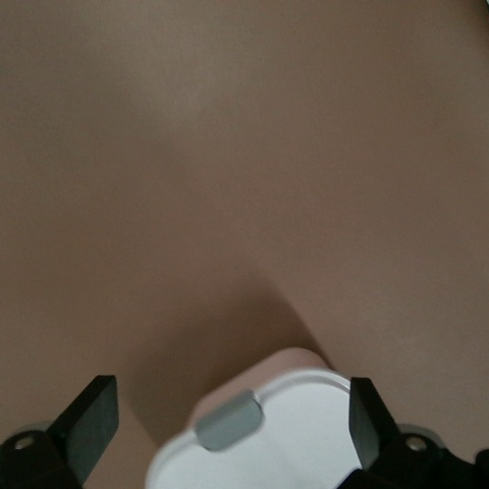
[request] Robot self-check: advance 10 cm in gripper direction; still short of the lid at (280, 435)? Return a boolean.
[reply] true
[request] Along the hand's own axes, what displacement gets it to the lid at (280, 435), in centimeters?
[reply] 3.1 cm right, 12.9 cm down and 19.1 cm forward
